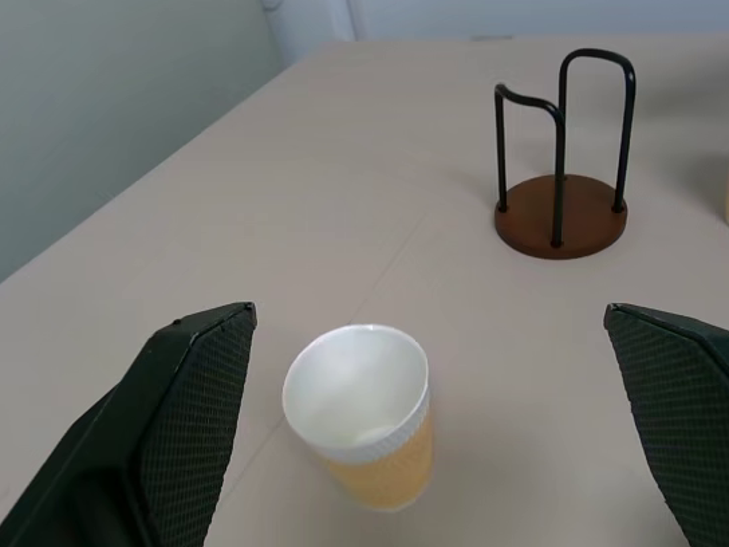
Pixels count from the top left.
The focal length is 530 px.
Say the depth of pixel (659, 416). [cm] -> 8.4 cm.
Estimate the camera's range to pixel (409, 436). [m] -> 0.246 m.
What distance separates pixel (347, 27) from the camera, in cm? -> 101.9 cm.
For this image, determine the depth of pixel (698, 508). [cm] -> 7.4 cm.
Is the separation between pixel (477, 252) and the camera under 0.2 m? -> No.
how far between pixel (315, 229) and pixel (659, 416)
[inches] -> 17.1 in.
